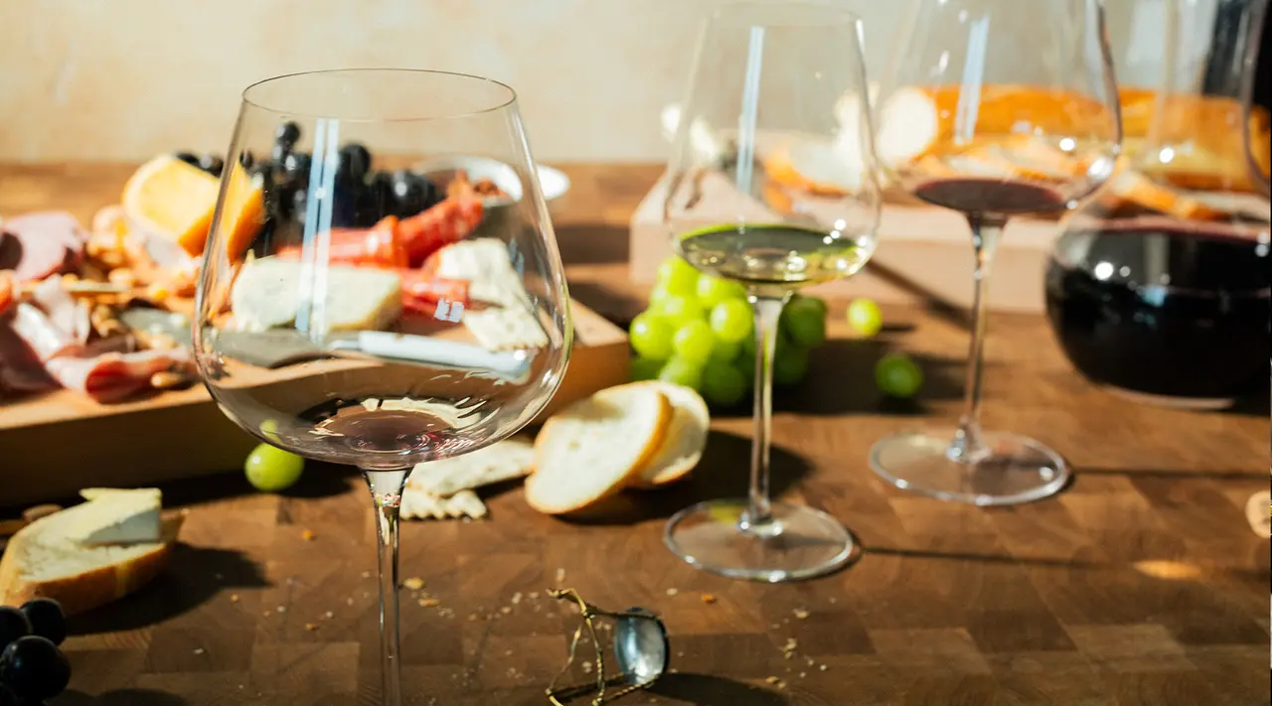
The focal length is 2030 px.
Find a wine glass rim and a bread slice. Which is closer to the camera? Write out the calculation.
Wine glass rim: pixel (382, 69), depth ≈ 64.7 cm
Bread slice: pixel (596, 447), depth ≈ 86.4 cm
Compare the depths: 64.7 < 86.4
Answer: wine glass rim
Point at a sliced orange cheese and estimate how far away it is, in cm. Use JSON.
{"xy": [172, 200], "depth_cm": 106.6}
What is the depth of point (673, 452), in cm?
87.4
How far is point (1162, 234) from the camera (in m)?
0.94
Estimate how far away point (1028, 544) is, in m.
0.83
